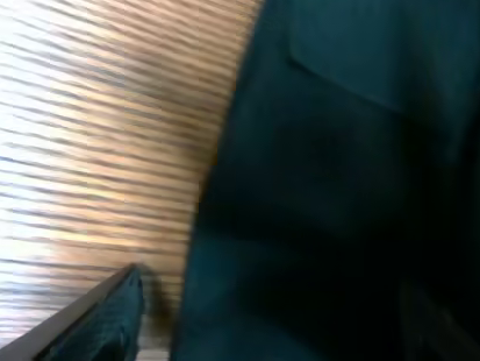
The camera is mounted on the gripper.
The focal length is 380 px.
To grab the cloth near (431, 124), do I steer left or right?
right
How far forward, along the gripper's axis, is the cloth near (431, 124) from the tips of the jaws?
about 1.7 in
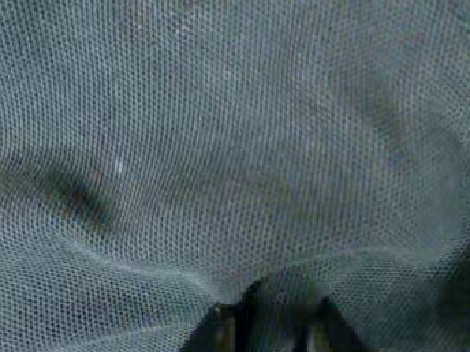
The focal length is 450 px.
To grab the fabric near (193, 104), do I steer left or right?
left
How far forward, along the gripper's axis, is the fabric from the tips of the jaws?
about 0.3 in
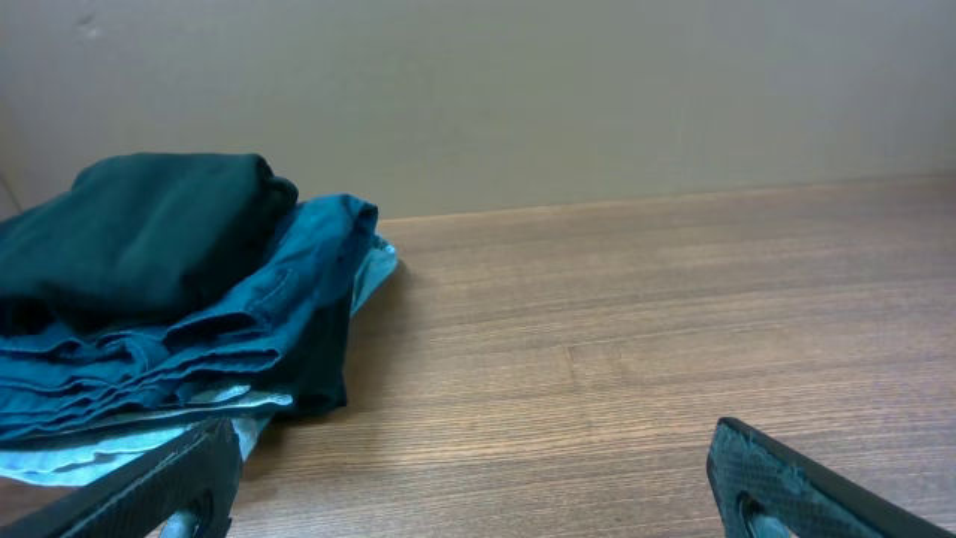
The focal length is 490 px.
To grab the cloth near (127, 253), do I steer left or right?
left
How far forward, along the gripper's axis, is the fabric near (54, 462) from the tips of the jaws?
about 4.9 in
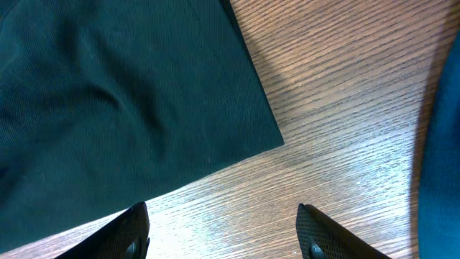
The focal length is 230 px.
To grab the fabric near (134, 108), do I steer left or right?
left
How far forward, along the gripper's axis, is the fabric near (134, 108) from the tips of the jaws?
about 2.7 in
